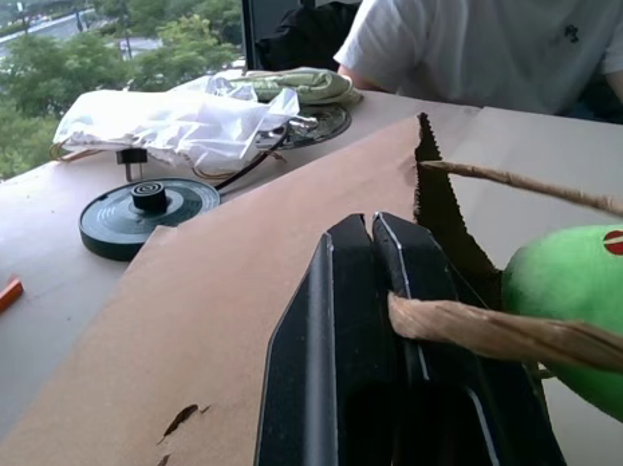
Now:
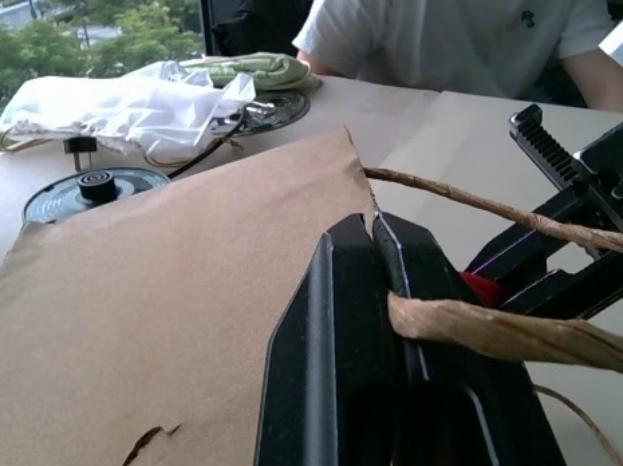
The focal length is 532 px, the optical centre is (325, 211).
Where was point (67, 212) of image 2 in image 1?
[121, 220]
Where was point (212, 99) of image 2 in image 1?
[258, 114]
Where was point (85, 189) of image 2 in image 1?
[137, 199]
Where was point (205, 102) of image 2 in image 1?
[251, 116]
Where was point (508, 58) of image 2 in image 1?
[550, 73]
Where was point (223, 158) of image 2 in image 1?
[267, 171]
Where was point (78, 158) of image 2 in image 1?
[129, 169]
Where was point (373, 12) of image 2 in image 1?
[414, 28]
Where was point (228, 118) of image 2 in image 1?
[272, 132]
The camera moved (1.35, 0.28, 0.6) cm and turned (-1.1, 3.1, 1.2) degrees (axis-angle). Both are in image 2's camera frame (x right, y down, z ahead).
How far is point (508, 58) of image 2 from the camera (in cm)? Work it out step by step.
In image 1: (550, 73)
Lens distortion: small
Without the rotation = (550, 73) rotated by (1.1, -3.1, -1.2) degrees = (515, 61)
Shift in x = 515 - 508 = 7 px, too small to triangulate
Estimated depth ≈ 83.9 cm
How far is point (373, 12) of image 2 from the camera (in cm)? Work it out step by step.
In image 1: (414, 28)
Lens distortion: small
Without the rotation = (414, 28) rotated by (1.1, -3.1, -1.2) degrees = (381, 16)
Shift in x = 381 - 373 = 8 px, too small to triangulate
Estimated depth ≈ 79.8 cm
